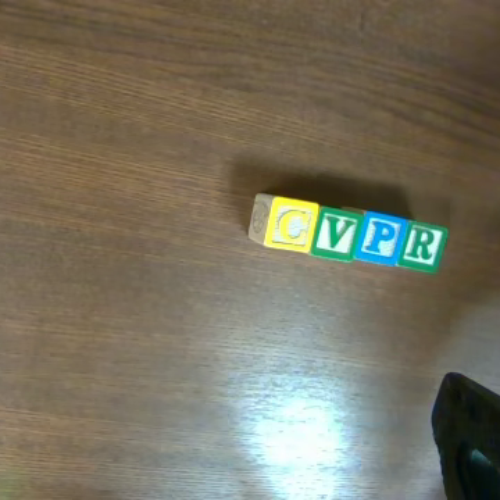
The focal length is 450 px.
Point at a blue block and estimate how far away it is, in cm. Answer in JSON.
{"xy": [385, 228], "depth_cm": 27.6}
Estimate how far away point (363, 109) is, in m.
0.292
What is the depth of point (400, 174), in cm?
30.5
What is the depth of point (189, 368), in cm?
30.3
